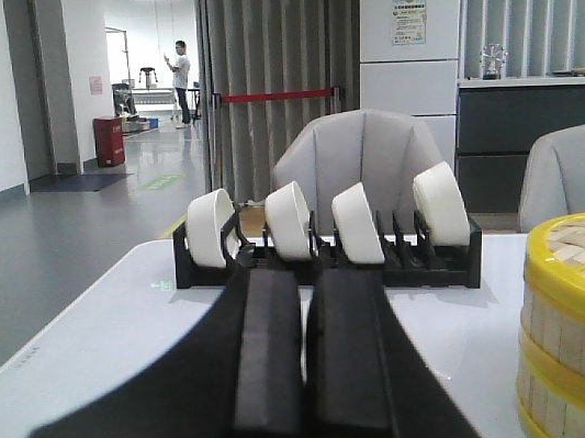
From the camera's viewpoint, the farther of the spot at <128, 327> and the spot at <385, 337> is the spot at <128, 327>.
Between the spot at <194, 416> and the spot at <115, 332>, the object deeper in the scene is the spot at <115, 332>.
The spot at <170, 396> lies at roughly 7.1cm from the camera.
